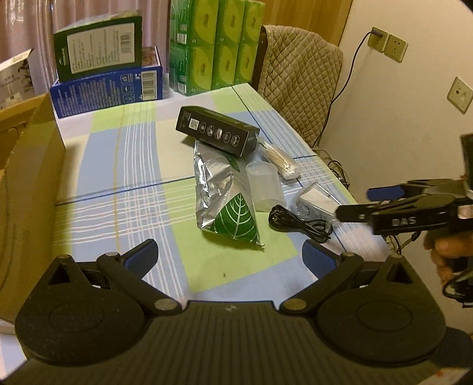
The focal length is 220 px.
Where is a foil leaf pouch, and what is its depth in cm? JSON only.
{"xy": [224, 203], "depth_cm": 26.9}
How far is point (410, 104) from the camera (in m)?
0.541
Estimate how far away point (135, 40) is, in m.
0.359
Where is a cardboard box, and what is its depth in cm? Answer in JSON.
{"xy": [112, 88], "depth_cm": 41.8}
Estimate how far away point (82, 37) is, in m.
0.295
